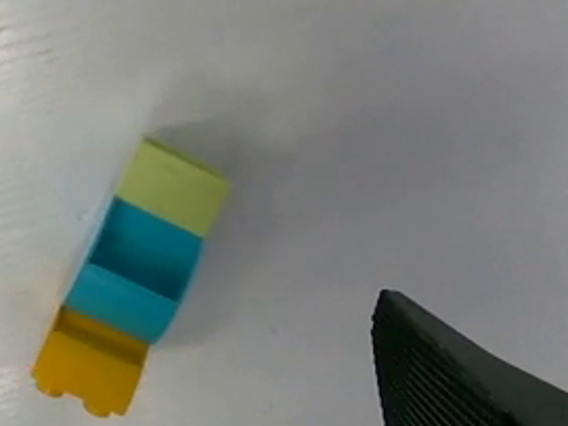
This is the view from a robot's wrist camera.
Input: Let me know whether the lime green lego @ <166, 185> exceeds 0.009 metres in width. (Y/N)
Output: Y
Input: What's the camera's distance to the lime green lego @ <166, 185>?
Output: roughly 25.6 centimetres
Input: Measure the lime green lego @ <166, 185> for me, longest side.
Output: roughly 3.1 centimetres
